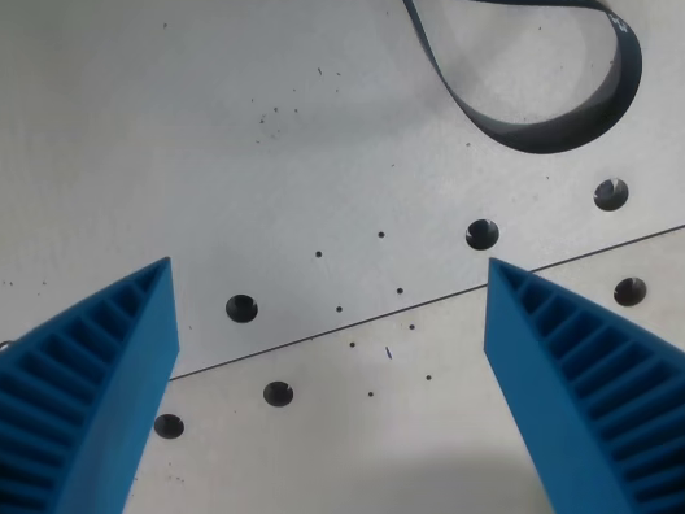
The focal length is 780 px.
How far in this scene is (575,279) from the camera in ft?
1.47

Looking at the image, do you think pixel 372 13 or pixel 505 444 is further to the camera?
pixel 505 444

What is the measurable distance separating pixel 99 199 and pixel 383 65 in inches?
6.52

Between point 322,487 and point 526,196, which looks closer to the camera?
point 526,196

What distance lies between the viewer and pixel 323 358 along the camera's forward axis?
464 mm

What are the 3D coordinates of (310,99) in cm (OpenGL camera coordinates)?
(-1.6, 8.0, -40.1)

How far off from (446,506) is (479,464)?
39mm

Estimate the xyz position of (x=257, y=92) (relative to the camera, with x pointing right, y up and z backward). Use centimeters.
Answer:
(-4.3, 8.3, -39.8)

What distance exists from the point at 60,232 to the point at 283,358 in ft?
0.47

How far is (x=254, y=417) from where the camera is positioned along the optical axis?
47.9 centimetres

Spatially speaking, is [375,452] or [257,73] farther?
[375,452]

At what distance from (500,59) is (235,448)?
0.913 ft

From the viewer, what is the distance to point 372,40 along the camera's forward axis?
15.36 inches

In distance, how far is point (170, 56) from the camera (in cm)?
39.0

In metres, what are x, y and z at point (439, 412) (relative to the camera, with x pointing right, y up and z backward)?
(0.059, -0.095, -0.482)

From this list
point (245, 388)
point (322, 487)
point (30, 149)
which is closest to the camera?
point (30, 149)

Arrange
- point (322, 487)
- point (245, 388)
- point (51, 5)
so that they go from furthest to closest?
point (322, 487) → point (245, 388) → point (51, 5)

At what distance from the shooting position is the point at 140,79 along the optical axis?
394mm

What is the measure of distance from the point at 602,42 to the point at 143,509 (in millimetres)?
388

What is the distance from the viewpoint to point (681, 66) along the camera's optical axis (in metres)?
0.40

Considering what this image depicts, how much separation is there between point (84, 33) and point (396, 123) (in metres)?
0.16

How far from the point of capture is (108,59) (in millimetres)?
389

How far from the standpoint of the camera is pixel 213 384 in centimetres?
46.9
